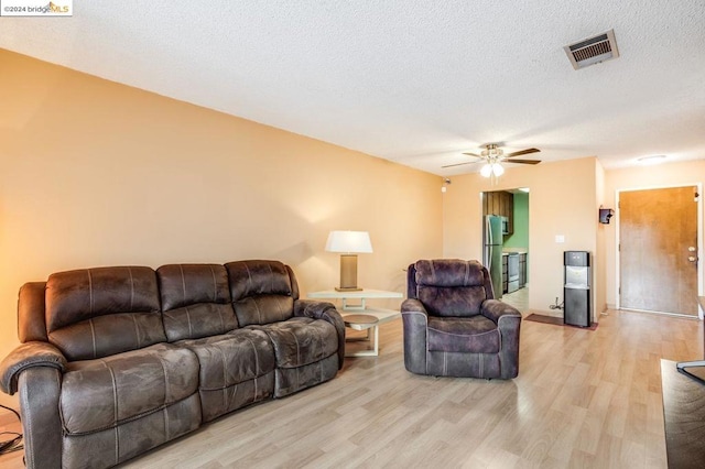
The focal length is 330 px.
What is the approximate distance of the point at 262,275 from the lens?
315 cm

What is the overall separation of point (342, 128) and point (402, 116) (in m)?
0.74

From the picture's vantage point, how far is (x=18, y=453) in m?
1.93

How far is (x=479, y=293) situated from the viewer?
138 inches

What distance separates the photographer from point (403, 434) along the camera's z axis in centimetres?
211

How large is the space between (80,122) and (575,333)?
568 cm

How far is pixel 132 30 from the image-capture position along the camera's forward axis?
6.58 feet

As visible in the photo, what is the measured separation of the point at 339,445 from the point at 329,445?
59 millimetres

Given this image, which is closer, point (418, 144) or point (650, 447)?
point (650, 447)

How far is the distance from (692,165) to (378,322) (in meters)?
5.49

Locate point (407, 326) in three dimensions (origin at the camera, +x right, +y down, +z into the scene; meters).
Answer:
(0.50, 0.84, 3.05)

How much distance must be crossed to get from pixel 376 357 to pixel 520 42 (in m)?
2.96

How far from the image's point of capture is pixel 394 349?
3.74 meters

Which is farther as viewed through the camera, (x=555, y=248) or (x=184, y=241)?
(x=555, y=248)

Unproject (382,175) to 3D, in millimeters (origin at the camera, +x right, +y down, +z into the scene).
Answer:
(466, -906, 5137)

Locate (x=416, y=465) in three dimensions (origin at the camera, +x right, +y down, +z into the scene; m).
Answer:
(0.35, 1.26, 1.82)

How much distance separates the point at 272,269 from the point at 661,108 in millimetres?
3916

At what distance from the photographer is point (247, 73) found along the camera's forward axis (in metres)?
2.52

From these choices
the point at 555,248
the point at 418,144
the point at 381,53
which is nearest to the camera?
the point at 381,53

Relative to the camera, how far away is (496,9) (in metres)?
1.79

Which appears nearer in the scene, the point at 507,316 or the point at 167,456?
the point at 167,456

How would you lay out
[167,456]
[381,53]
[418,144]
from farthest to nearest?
[418,144] > [381,53] > [167,456]

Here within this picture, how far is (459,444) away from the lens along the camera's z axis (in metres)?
2.01
